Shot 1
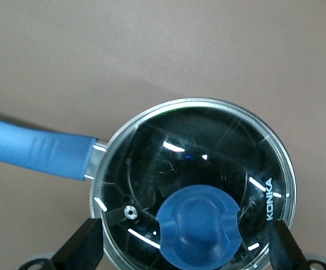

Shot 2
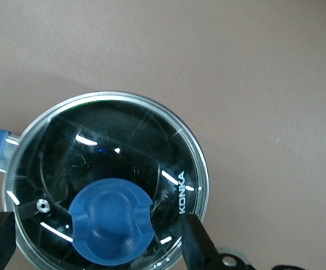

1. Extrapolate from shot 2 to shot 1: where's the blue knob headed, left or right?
Right
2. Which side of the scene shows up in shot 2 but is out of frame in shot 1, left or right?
Right
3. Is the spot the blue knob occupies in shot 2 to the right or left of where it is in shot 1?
Left
